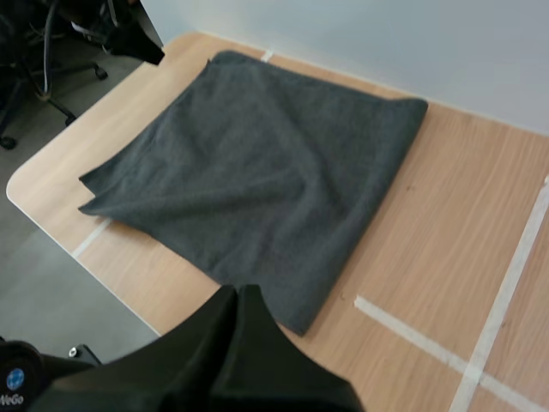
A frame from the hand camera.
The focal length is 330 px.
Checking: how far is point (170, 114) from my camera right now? Its depth is about 579 mm.
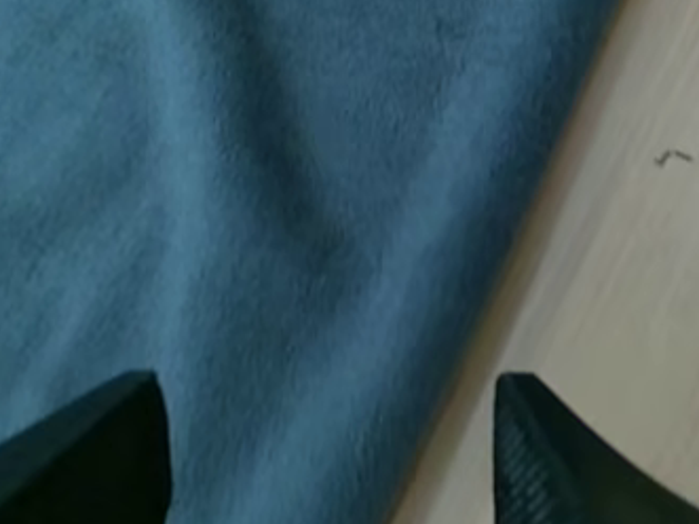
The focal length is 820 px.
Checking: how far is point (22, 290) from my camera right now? Its depth is about 271 mm.
